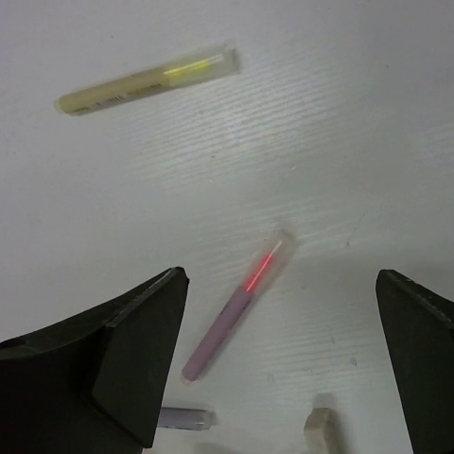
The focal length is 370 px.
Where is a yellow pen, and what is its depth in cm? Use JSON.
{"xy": [212, 63], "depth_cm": 20.2}
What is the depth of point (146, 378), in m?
0.108
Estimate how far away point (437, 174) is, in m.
0.179
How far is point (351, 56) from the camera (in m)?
0.182
